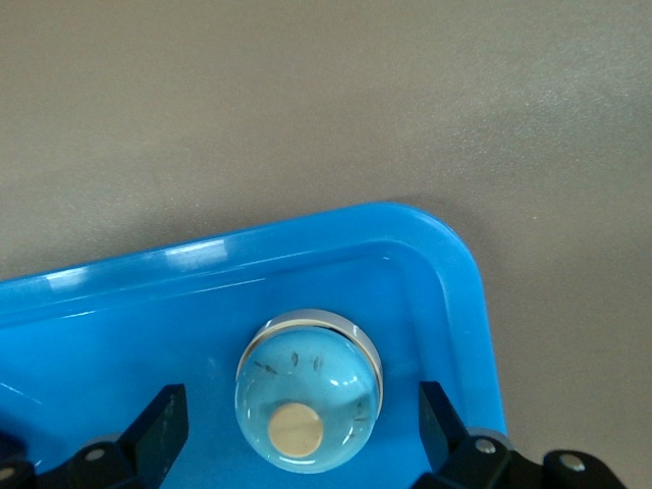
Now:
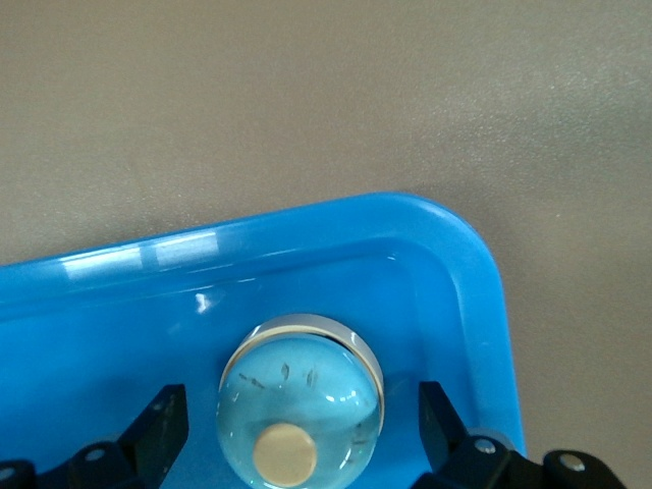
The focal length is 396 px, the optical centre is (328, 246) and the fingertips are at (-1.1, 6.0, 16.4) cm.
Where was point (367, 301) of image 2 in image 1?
[366, 296]
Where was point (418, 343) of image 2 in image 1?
[411, 333]
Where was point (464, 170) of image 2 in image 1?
[450, 179]
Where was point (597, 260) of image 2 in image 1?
[570, 257]
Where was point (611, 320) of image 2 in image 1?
[584, 310]
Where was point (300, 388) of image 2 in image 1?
[308, 373]
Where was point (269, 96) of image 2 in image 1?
[275, 116]
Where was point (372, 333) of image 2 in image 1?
[370, 325]
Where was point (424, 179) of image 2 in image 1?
[414, 188]
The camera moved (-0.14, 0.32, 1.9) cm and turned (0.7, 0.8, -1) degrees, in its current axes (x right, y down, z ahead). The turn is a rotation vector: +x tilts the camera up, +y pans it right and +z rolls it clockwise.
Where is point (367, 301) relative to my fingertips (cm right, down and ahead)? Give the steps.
In image 1: (366, 296)
Lens distortion: small
Corrected for the turn = (366, 296) rotated by (-0.7, -0.8, 1) degrees = (360, 301)
Parallax in x = 360 - 367 = -7 px, too small to triangulate
Depth: about 15.3 cm
Right of the camera = (x - centre x) * depth / focal length = (367 - 328) * 15.3 / 396 = 1.5 cm
Down from the camera = (y - centre y) * depth / focal length = (301 - 246) * 15.3 / 396 = 2.1 cm
Offset = (right, down, depth) - fingertips = (1.5, 2.1, 15.3) - (-1.1, 6.0, 16.4) = (2.6, -3.9, -1.1) cm
Between the fingers? no
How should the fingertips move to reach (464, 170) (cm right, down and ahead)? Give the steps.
In image 1: (450, 179)
Lens distortion: small
Corrected for the turn = (450, 179) rotated by (-0.7, -0.8, 1) degrees = (445, 186)
Parallax in x = 445 - 464 = -19 px
Pixels from centre = 445 - 328 = 117 px
Depth = (focal length * move right - pixels from centre * move ahead) / parallax = (396 * (-0.14) - 117 * 1.9) / (-19) = (-55.44 - 222.3) / (-19) = -277.74 / (-19) = 14.6 cm
Right of the camera = (x - centre x) * depth / focal length = (464 - 328) * 14.6 / 396 = 5.0 cm
Down from the camera = (y - centre y) * depth / focal length = (170 - 246) * 14.6 / 396 = -2.8 cm
Offset = (right, down, depth) - fingertips = (5.0, -2.8, 14.6) - (-1.1, 6.0, 16.4) = (6.1, -8.8, -1.8) cm
Between the fingers? no
